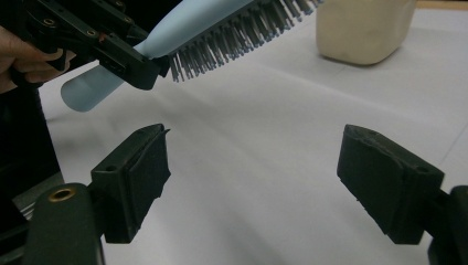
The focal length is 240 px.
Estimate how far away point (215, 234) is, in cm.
15.7
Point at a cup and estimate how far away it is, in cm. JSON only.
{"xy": [362, 28], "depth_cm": 23.6}
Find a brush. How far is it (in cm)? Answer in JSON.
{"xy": [221, 25], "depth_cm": 15.1}
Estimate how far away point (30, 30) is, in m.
0.143
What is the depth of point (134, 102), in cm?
30.7
